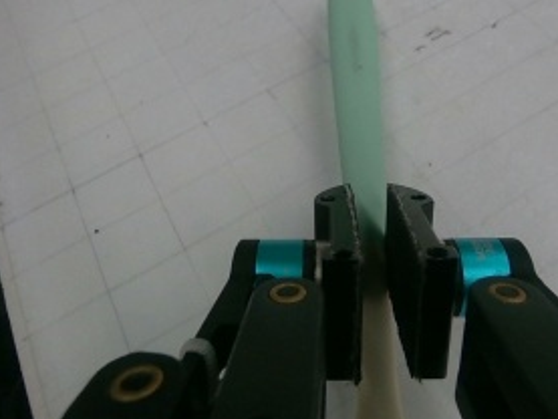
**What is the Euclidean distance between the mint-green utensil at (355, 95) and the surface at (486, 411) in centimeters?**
10.1

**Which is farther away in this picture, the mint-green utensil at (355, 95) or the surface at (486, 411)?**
mint-green utensil at (355, 95)

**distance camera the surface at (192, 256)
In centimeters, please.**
13.1

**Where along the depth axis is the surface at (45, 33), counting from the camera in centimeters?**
18.8

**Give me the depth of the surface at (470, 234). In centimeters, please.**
11.9

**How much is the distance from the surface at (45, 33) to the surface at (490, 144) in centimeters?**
17.9

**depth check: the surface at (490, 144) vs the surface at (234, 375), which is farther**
surface at (490, 144)

